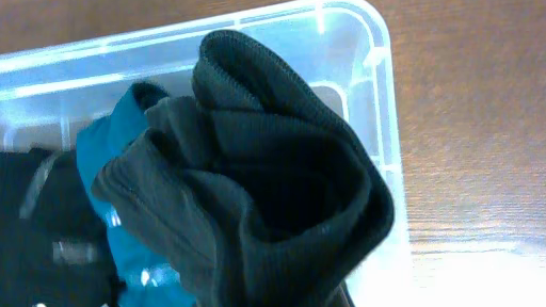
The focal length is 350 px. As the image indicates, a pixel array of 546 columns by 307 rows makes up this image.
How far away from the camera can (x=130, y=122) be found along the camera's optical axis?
229 millimetres

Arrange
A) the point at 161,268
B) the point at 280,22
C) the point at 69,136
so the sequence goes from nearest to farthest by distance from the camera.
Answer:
the point at 280,22
the point at 161,268
the point at 69,136

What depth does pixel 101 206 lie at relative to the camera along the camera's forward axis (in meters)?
0.280

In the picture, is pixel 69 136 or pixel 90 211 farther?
pixel 69 136

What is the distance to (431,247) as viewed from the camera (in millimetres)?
293

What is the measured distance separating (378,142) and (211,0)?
9.35 inches

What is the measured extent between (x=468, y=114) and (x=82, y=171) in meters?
0.322

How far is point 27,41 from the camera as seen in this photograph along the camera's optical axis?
368 millimetres

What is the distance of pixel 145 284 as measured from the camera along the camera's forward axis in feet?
0.881

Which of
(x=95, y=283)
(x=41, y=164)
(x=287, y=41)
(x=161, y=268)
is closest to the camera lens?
(x=287, y=41)

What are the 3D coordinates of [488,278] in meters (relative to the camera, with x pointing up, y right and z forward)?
(-0.102, 0.176, 0.286)

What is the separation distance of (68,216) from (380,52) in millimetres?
279

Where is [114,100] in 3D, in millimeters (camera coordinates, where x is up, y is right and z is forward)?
(48, -145, 311)

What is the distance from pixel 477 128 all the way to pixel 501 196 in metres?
0.058

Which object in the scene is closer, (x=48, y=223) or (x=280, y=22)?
(x=280, y=22)

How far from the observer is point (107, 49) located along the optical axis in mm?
204

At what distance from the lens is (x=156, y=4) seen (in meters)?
0.340

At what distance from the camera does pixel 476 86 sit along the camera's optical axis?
0.288 meters

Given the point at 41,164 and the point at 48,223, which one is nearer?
the point at 48,223

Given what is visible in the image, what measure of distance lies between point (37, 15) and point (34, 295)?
289 mm

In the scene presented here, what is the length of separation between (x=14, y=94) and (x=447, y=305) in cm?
39.1

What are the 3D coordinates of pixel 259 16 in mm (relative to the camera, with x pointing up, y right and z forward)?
(76, -7, 191)

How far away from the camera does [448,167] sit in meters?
0.291
